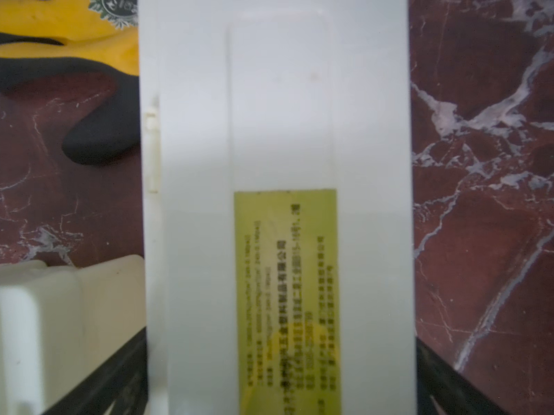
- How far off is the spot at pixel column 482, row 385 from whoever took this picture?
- 0.156m.
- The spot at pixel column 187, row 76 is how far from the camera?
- Somewhere near 0.069m.
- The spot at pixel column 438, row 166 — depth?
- It's roughly 0.155m from the lens.
